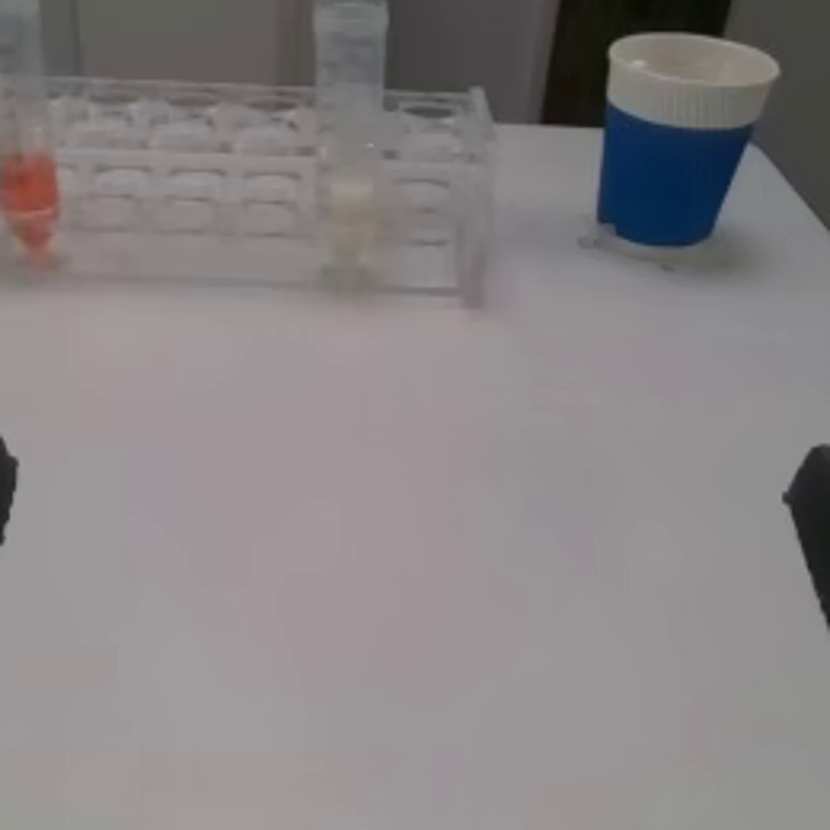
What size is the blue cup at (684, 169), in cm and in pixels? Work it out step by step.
Real size ≈ 10.1 cm
Endpoints: (678, 242), (696, 36)
Size in the image = sqrt((696 - 678)^2 + (242 - 36)^2) = 207 px
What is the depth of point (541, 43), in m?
1.150
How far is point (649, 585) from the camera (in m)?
0.333
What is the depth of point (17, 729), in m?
0.281
